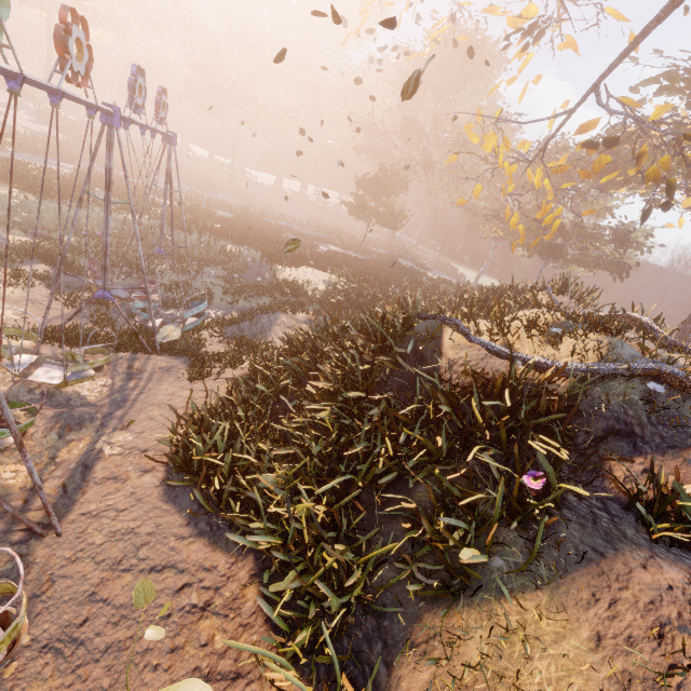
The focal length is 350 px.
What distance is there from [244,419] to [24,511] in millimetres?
4028

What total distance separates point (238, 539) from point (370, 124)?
4764 centimetres

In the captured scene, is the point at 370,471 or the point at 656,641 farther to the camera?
the point at 370,471

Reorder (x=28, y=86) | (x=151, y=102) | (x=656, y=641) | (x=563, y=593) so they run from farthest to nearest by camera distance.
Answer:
(x=151, y=102), (x=28, y=86), (x=563, y=593), (x=656, y=641)

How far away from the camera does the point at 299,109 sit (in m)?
61.8

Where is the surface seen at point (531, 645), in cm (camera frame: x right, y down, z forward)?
(212, 341, 393)

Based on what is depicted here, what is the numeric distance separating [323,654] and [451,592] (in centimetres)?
177

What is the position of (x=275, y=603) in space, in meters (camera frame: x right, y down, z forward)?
(-1.06, 3.90, 5.23)

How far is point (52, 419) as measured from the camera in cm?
738

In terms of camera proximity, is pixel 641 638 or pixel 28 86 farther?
pixel 28 86

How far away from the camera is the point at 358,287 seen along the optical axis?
20.6 metres

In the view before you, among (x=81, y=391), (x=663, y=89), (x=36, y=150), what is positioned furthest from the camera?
(x=36, y=150)

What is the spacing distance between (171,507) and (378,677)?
428cm

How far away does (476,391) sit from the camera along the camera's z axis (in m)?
5.86

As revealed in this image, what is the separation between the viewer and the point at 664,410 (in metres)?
6.03

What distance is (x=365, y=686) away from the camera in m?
4.30

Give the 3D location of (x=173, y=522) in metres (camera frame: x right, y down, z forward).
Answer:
(-3.04, 3.11, 6.09)

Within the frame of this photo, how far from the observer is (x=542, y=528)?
4.06 metres

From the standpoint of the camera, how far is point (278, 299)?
17.9m

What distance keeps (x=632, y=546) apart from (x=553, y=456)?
1.68 meters

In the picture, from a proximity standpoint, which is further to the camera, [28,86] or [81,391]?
[28,86]

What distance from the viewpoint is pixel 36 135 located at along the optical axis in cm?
3584

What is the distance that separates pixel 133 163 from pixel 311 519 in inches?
2097
